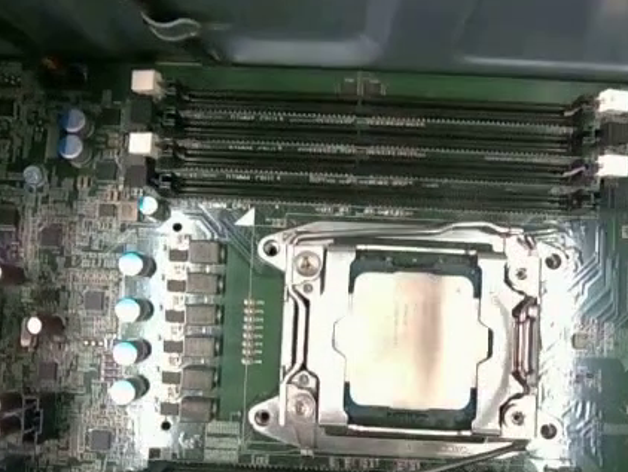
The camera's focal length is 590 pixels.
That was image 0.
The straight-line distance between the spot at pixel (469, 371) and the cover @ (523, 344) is 0.8 inches.
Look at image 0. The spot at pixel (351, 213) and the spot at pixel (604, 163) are 3.2 inches apart.
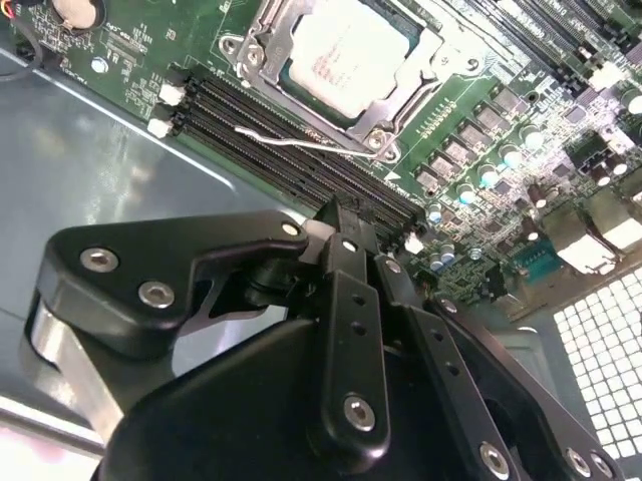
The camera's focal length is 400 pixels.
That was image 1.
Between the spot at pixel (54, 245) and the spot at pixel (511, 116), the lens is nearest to the spot at pixel (54, 245).
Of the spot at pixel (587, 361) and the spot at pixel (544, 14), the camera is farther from the spot at pixel (587, 361).
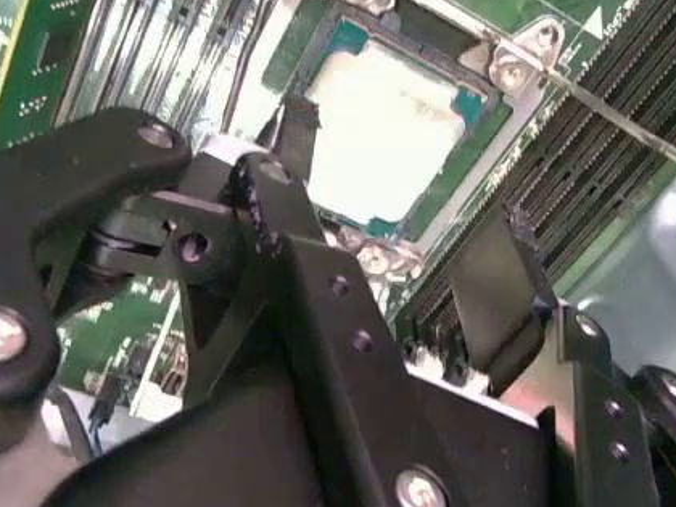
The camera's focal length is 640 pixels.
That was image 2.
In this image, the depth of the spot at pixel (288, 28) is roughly 6.3 inches.
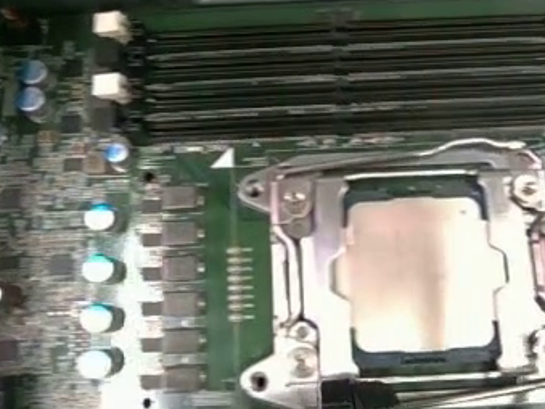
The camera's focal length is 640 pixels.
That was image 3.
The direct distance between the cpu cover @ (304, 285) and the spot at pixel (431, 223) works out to 1.6 inches.
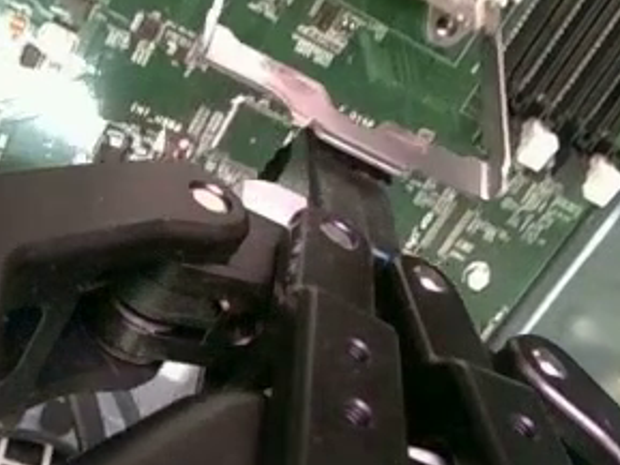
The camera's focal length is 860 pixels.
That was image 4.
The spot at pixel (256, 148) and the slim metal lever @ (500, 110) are 2.3 inches apart.
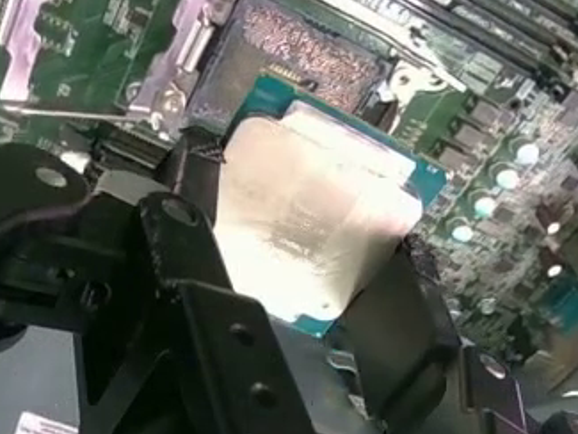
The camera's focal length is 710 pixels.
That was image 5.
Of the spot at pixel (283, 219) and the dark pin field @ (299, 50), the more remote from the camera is the dark pin field @ (299, 50).
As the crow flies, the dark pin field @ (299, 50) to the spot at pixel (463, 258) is 4.6 inches.
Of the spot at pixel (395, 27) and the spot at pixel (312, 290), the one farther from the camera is the spot at pixel (395, 27).
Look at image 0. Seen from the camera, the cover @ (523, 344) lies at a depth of 7.4 inches.
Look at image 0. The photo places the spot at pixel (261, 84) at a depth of 8.1 inches.
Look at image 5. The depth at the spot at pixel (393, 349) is 5.3 inches.
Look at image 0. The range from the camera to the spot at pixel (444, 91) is 8.0 inches.
